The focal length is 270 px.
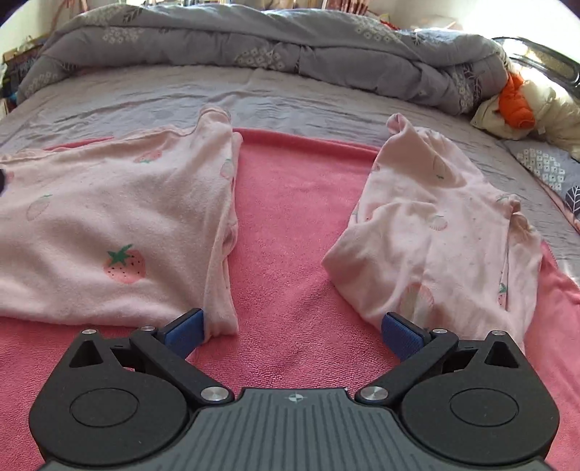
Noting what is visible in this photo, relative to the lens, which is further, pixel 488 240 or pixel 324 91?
pixel 324 91

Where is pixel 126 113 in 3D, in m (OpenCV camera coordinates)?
(-0.281, -0.226, 0.344)

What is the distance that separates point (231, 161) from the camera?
21.4 centimetres

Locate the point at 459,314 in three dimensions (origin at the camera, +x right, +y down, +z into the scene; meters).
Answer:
(0.098, 0.039, 0.139)

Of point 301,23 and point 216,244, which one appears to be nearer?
point 216,244

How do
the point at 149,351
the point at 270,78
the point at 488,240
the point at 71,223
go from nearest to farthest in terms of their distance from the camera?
the point at 149,351
the point at 71,223
the point at 488,240
the point at 270,78

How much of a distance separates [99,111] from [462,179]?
2.008 feet

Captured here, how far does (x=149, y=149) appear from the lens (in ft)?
0.818

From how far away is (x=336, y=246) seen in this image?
0.588ft

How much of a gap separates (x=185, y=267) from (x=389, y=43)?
32.81 inches

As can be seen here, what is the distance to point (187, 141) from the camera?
26.2 cm

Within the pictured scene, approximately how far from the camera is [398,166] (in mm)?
323

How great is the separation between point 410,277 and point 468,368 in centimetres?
10.5

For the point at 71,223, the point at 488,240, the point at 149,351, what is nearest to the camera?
the point at 149,351

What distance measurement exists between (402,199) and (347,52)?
23.08 inches

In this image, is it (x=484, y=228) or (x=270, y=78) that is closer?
(x=484, y=228)

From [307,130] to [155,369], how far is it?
384 millimetres

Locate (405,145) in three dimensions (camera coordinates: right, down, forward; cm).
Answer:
(14.7, -14.0, 32.6)

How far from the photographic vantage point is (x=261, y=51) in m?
0.585

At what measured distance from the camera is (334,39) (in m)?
0.592

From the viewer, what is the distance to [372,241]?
7.04 inches

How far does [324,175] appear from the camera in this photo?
0.297m

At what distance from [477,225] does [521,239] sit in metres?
0.071
